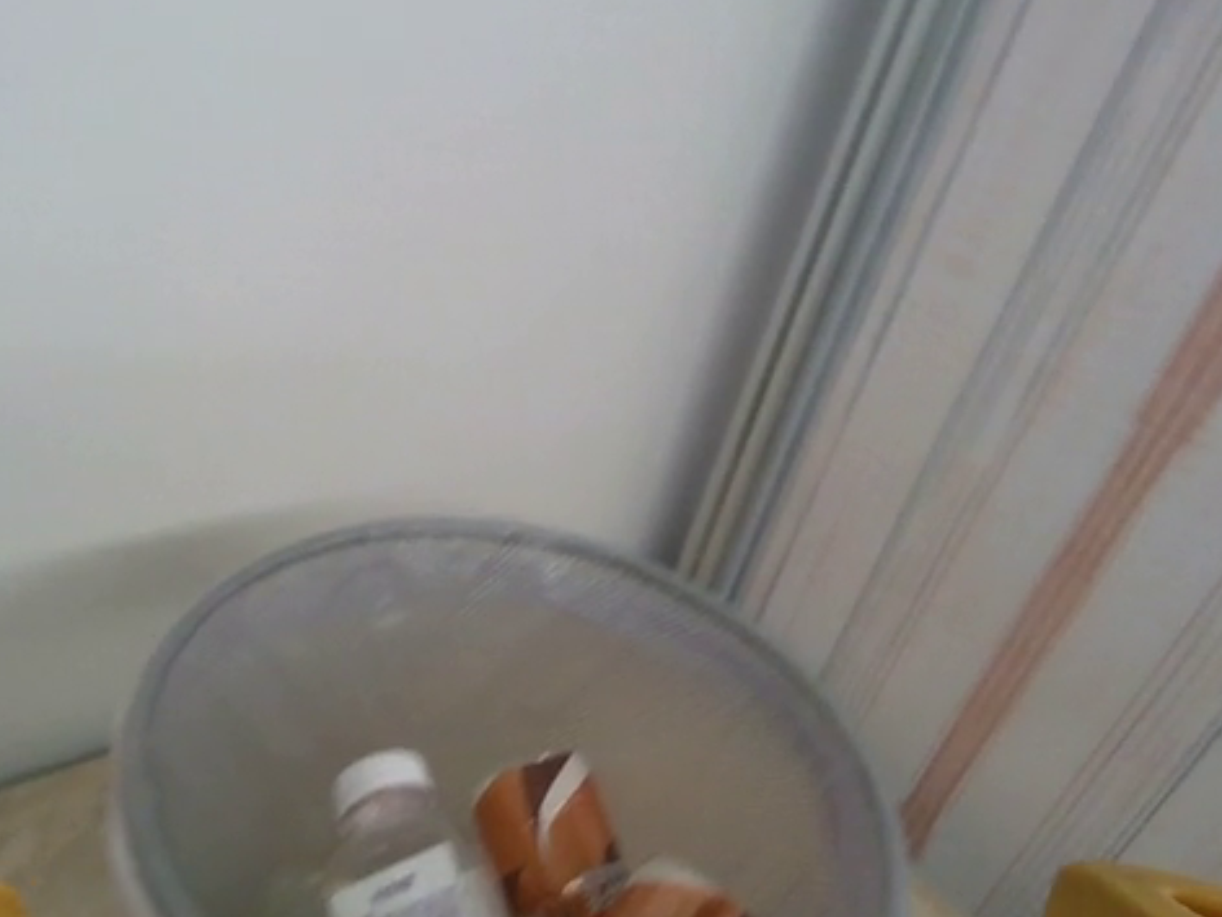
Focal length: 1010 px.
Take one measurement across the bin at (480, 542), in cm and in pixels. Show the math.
True size ≈ 25.1 cm
Opposite edges: (110, 847), (899, 847)
Size in the image = 899 - 110 = 789 px
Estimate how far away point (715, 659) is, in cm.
43.6
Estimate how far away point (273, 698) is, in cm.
40.9
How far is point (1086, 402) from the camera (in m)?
0.630
